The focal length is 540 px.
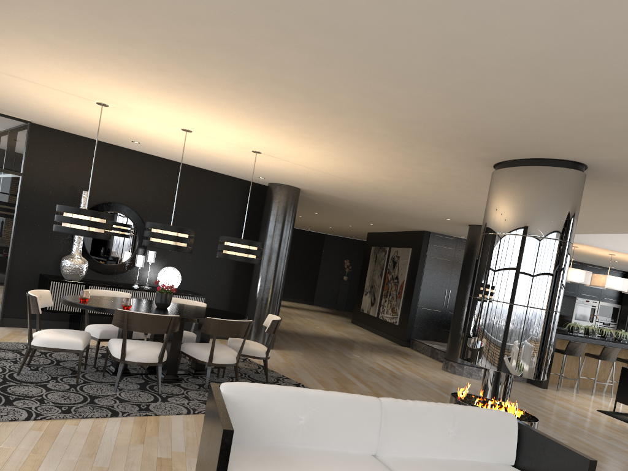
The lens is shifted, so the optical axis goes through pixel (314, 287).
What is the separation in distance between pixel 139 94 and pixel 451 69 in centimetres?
290

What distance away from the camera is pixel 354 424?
3157mm

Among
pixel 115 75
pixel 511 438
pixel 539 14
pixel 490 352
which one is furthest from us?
pixel 490 352

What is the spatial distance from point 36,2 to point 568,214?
13.4 feet

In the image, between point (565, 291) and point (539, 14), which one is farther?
point (565, 291)

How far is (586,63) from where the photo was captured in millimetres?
2672

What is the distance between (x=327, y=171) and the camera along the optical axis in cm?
695

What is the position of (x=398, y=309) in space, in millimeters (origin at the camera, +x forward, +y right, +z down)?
(13064, 2050, 531)

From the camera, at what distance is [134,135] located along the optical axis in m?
6.81

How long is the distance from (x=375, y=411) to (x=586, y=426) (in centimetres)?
541

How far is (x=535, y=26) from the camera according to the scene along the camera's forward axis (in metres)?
2.40

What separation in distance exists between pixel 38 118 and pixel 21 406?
4034mm

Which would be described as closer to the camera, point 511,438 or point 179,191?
point 511,438

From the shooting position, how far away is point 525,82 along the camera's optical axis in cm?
303

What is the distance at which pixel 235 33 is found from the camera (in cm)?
305

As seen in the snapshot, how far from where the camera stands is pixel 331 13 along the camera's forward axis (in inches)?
103

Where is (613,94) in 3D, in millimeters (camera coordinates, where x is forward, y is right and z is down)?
(2992, 1656, -1065)

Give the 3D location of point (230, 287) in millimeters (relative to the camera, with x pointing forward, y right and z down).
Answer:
(9234, -1428, 9)

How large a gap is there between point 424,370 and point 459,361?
694mm

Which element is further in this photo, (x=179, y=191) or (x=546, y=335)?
(x=179, y=191)

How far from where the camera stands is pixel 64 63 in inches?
166

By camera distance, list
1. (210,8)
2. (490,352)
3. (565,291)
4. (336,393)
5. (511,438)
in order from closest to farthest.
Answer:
(210,8) < (336,393) < (511,438) < (490,352) < (565,291)

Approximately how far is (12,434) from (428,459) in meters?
2.85
